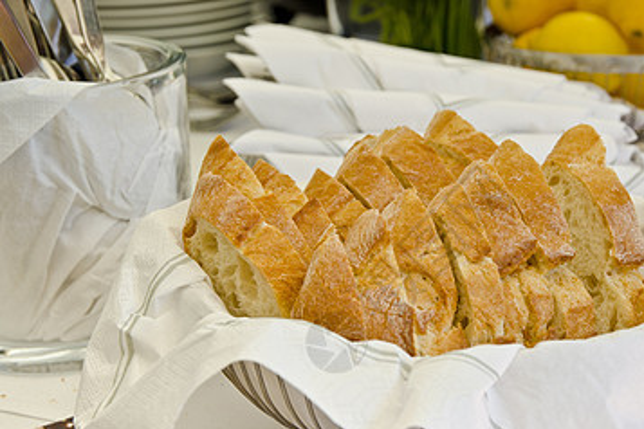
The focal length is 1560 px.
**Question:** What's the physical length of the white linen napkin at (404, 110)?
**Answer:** It measures roughly 26.2cm.

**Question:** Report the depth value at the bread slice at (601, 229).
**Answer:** The depth is 78.5cm.

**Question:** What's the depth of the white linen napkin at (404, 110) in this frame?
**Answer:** The white linen napkin at (404, 110) sits about 104.0cm away.

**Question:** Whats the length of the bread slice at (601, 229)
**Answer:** Somewhere around 10.4cm.

